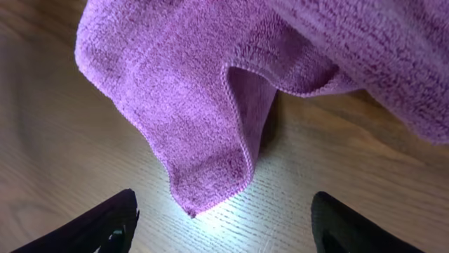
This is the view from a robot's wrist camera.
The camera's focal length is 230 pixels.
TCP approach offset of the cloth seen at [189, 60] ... 97 mm.
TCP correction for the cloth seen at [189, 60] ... 24 mm left and 45 mm up.
